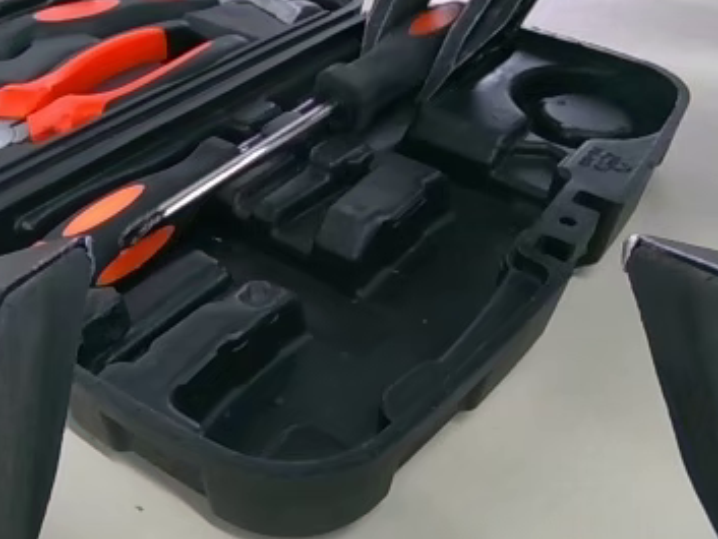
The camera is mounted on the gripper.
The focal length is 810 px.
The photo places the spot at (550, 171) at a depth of 0.272 m.
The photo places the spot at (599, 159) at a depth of 0.265 m.
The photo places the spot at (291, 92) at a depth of 0.304 m.
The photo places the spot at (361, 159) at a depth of 0.262 m.
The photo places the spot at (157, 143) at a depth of 0.262 m.
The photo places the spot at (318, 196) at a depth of 0.252 m.
